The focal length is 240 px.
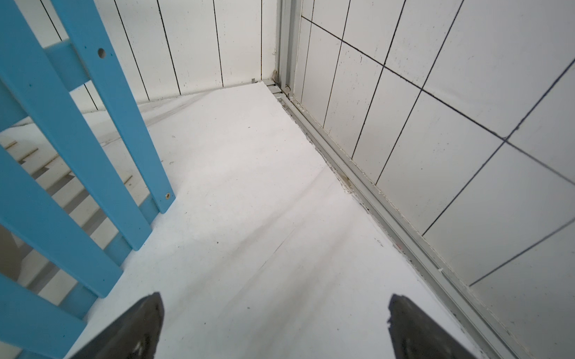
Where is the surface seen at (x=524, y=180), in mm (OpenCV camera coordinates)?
(187, 0, 196)

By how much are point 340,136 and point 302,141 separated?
0.087 metres

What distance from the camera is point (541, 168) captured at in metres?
0.186

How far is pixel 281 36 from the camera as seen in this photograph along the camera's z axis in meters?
0.402

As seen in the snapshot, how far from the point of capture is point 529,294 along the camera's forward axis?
0.683ft

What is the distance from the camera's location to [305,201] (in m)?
0.253

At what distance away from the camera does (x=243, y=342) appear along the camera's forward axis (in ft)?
0.540

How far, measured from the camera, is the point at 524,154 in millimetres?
192

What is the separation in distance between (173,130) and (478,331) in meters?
0.384

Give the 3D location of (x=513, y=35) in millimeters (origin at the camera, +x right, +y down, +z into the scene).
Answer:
(165, -98, 179)

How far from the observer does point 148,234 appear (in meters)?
0.210

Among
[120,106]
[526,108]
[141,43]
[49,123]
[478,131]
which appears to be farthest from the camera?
[141,43]

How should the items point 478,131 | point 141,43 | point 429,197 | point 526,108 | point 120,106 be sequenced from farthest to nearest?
point 141,43, point 429,197, point 478,131, point 526,108, point 120,106

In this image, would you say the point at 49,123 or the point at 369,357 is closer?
the point at 49,123

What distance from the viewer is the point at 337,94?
14.26 inches

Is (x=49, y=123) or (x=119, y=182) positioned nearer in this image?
(x=49, y=123)

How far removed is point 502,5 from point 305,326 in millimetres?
266

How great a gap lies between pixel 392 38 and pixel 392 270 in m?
0.230

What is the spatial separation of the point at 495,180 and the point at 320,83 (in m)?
0.263

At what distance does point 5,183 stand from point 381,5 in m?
0.342

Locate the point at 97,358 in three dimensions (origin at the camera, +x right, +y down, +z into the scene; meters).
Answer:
(-0.050, 0.044, 0.060)

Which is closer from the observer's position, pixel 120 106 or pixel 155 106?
pixel 120 106

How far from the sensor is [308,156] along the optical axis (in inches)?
11.97
